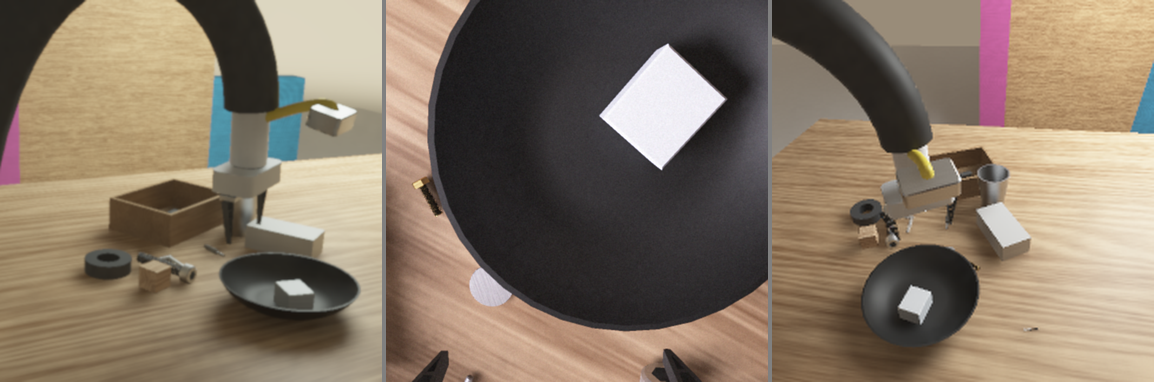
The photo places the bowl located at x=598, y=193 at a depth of 22.6 centimeters.
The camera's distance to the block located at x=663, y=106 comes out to 19.0 centimeters.
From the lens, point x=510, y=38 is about 19.8 centimeters away.
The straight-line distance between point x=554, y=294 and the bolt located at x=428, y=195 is 8.2 centimeters.
